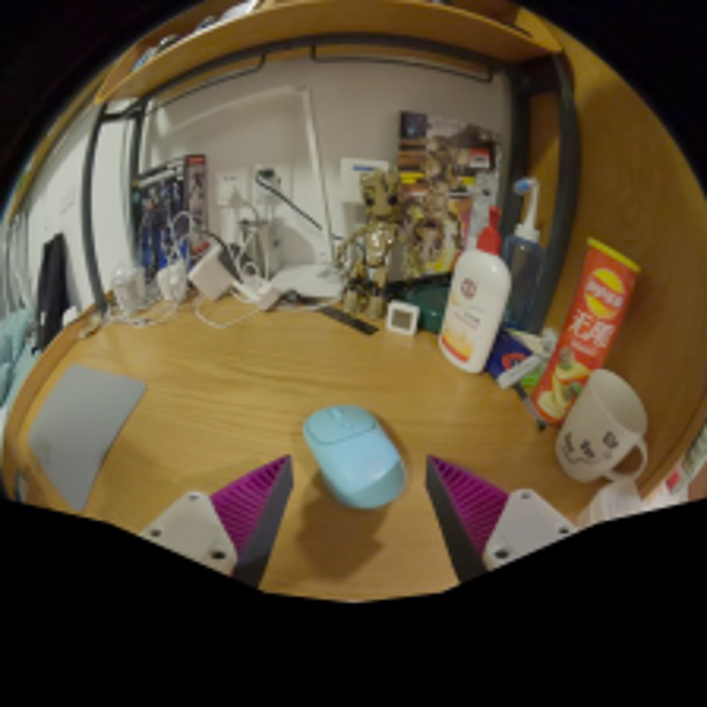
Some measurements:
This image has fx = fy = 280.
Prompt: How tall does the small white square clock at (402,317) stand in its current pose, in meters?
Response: 0.042m.

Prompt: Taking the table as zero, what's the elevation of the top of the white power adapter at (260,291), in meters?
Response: 0.042m.

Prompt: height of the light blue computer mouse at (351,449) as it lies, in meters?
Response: 0.033m.

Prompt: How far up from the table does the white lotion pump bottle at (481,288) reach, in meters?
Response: 0.168m.

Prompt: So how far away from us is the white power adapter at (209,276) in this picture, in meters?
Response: 0.440m.

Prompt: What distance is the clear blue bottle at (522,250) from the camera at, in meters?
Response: 0.333m.

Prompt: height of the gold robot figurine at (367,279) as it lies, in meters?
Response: 0.212m.

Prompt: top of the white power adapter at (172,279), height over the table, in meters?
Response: 0.061m.

